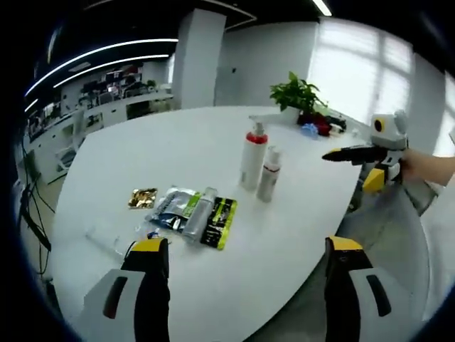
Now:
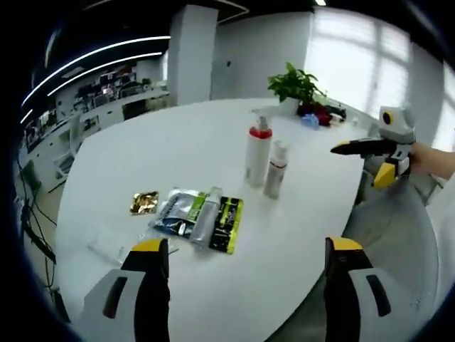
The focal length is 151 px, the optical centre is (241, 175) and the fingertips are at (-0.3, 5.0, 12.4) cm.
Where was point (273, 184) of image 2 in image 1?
[266, 187]
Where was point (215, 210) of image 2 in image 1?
[209, 209]
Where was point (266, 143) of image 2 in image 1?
[261, 148]
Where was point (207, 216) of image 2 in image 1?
[201, 213]
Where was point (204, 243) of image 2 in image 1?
[196, 237]
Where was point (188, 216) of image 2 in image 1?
[183, 213]
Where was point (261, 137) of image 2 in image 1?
[257, 142]
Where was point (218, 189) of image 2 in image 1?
[213, 189]
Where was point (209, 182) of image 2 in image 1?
[205, 182]
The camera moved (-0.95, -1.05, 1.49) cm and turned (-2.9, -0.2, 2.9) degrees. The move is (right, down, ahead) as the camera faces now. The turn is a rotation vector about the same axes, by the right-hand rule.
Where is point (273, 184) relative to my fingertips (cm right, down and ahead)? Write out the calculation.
Match in image 1: (266, 187)
Lens distortion: small
With the camera's turn undone = (266, 187) rotated by (2.9, 0.2, -2.9) degrees = (267, 178)
Disparity in x = 267 - 273 = -6 px, too small to triangulate
Depth ≈ 29.6 cm
Right of the camera ≈ 6.2 cm
Down from the camera ≈ 1.6 cm
Offset = (right, down, depth) - fingertips = (6.2, 1.6, 29.6) - (-0.3, 5.0, 12.4) = (6.5, -3.4, 17.2) cm
Between the fingers? no
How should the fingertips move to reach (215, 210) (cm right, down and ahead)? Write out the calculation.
Match in image 1: (209, 209)
Lens distortion: small
With the camera's turn undone = (209, 209) rotated by (2.9, 0.2, -2.9) degrees = (211, 203)
Disparity in y = 203 - 210 = -7 px, too small to triangulate
Depth ≈ 24.4 cm
Right of the camera ≈ -4.4 cm
Down from the camera ≈ 5.7 cm
Offset = (right, down, depth) - fingertips = (-4.4, 5.7, 24.4) - (-0.3, 5.0, 12.4) = (-4.1, 0.7, 12.0) cm
Between the fingers? no
